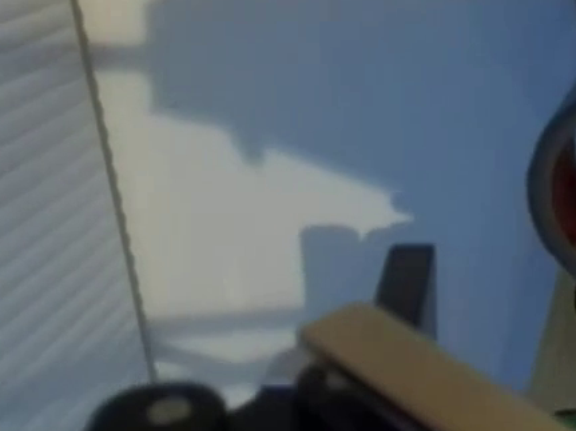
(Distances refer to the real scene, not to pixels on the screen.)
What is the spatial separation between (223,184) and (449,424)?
170 millimetres

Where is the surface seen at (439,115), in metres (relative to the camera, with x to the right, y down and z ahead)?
(0.034, -0.023, 0.225)

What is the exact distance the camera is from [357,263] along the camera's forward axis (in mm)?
252

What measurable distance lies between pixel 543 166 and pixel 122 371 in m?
0.14

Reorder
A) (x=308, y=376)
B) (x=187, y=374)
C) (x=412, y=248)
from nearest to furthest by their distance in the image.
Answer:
(x=308, y=376)
(x=412, y=248)
(x=187, y=374)

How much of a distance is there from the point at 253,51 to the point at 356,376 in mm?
141

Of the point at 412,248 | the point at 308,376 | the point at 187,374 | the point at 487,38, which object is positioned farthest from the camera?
the point at 187,374

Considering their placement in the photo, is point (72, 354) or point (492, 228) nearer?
point (492, 228)

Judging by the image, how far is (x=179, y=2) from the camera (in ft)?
0.80

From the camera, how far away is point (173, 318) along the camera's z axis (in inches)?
11.29

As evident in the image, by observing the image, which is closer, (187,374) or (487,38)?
(487,38)

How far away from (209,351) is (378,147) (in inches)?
3.33

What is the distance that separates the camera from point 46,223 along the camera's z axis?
0.25m

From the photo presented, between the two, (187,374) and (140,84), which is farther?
(187,374)

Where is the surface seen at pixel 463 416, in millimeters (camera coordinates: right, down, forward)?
(17, 20, 96)

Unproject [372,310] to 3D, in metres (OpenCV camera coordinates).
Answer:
(0.011, 0.012, 0.124)

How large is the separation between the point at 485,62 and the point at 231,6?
0.06 m

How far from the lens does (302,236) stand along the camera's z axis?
256 mm

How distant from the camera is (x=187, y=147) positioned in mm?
260

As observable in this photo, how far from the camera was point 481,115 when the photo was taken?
0.721ft

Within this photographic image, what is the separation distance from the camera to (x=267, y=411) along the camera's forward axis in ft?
0.38

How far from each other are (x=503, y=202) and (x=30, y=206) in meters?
0.11

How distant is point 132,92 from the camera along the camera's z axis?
260mm
